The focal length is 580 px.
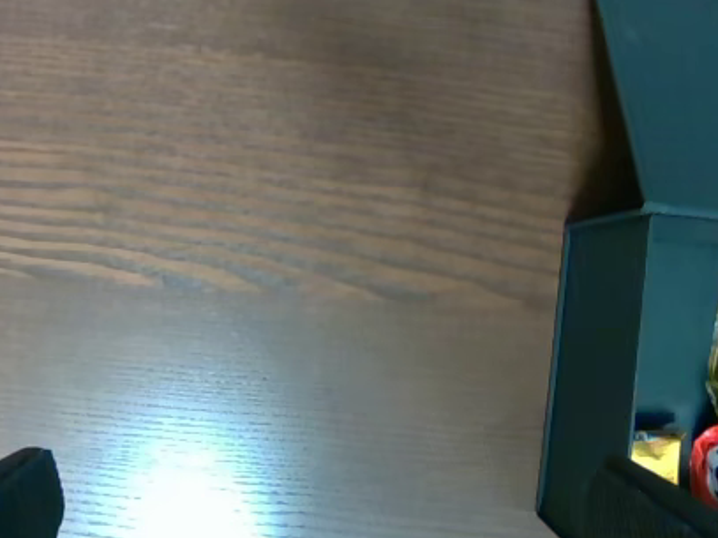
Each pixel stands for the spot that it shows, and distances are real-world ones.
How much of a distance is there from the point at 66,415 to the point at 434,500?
0.749 feet

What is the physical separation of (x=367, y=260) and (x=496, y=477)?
0.510 ft

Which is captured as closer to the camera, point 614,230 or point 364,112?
point 614,230

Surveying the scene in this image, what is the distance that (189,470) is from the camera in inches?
13.16

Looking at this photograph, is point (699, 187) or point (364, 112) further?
point (364, 112)

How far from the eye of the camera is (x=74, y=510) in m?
0.326

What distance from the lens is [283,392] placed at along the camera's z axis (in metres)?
0.342

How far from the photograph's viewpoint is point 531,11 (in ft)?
1.192

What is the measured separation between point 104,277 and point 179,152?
87 mm

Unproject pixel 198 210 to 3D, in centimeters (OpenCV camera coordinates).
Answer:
(-9.6, -3.5, 33.7)

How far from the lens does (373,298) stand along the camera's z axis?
0.349 meters

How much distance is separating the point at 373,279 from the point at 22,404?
222mm

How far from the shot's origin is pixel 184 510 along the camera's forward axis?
334 mm

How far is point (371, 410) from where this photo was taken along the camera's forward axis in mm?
348

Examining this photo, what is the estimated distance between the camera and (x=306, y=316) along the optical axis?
13.54 inches

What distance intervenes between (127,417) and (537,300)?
0.258m

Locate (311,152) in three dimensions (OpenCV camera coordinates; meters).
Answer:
(-0.029, -0.070, 0.346)

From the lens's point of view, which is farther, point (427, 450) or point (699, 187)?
point (427, 450)

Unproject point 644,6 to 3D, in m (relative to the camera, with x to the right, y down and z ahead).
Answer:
(0.171, -0.158, 0.357)

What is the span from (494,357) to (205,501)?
0.196 metres

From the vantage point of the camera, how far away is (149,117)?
13.18 inches
